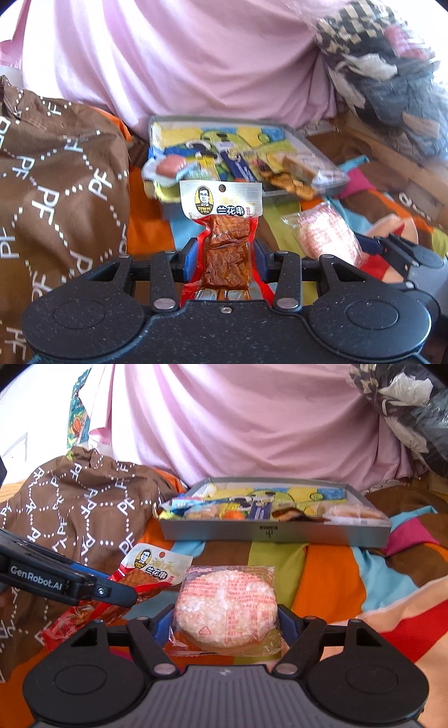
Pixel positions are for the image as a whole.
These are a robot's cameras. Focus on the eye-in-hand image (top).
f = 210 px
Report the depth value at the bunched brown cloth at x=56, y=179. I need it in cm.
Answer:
The bunched brown cloth at x=56, y=179 sits about 16.2 cm away.
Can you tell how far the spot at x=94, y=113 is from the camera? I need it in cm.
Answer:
About 25.4 cm.
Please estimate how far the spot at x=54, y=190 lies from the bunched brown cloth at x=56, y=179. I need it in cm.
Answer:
Roughly 1.7 cm in a straight line.
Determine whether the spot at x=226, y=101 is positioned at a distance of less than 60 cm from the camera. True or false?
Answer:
True.
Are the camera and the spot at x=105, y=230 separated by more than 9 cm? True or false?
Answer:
True.
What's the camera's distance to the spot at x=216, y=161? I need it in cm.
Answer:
The depth is 37.9 cm.
